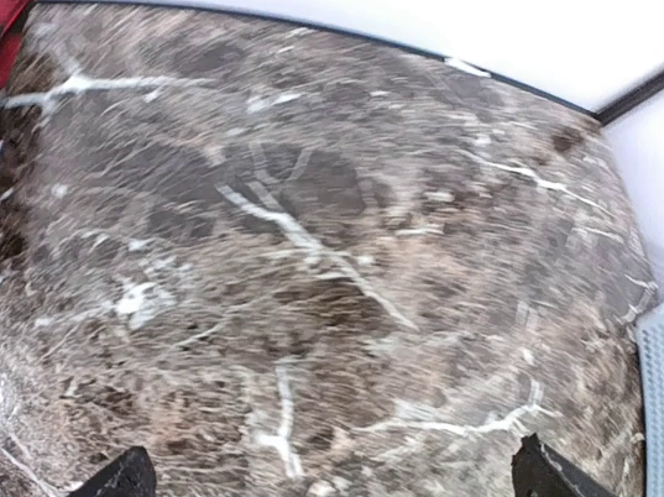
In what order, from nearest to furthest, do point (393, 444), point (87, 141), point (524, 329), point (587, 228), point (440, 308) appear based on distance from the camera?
point (87, 141) < point (393, 444) < point (440, 308) < point (524, 329) < point (587, 228)

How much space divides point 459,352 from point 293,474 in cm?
15.8

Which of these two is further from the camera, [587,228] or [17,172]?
[587,228]

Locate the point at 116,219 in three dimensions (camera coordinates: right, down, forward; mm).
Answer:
(-130, -18, 234)

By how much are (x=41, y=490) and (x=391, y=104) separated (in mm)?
396

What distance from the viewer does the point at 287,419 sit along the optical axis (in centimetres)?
24.2

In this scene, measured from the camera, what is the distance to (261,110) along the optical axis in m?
0.308

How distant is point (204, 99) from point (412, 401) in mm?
263

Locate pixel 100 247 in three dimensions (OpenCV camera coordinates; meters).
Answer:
(-0.136, 0.000, 0.225)

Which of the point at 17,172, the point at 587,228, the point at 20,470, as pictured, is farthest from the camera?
the point at 587,228

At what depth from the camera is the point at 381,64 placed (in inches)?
15.25

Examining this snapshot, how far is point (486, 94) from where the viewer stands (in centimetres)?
46.0

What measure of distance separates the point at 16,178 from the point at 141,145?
0.285 ft

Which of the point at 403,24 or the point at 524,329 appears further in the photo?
the point at 403,24

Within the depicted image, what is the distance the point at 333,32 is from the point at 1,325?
366mm

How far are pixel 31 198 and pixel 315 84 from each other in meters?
0.238

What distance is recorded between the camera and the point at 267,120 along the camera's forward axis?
30.6 centimetres

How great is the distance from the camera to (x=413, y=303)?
31.1cm

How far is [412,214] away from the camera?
33.9 centimetres

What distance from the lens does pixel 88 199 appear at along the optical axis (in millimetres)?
229

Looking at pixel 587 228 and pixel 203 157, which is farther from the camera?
pixel 587 228

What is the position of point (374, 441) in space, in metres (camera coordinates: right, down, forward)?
(0.028, 0.128, 0.260)

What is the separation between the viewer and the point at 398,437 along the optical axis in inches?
10.60
